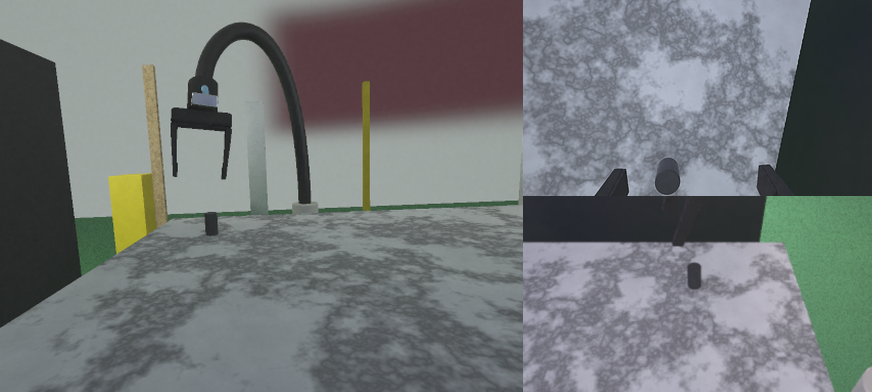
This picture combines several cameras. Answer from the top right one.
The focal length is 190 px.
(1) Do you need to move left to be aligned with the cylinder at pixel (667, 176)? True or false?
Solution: true
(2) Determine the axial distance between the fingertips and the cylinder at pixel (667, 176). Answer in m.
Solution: ~0.07 m
